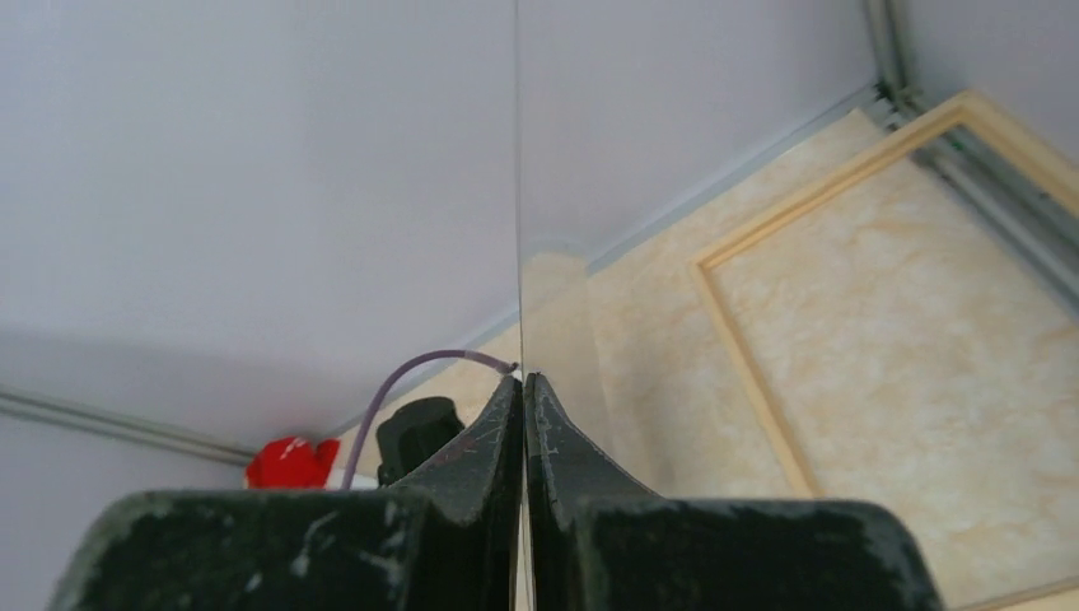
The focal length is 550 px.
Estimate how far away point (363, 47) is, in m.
0.54
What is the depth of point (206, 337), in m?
0.81
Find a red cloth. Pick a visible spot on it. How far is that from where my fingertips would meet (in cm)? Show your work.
Where the fingertips would meet: at (525, 385), depth ≈ 14.9 cm
Red cloth: at (290, 465), depth ≈ 95.6 cm
Forward = object depth − fingertip depth = 95.6 − 14.9 = 80.7 cm
Right of the fingertips ≈ -43.2 cm
Down from the fingertips ≈ 25.2 cm
Distance = √(forward² + right² + down²) = √(80.7² + (-43.2)² + 25.2²) = 94.9 cm
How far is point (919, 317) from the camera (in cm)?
51.5
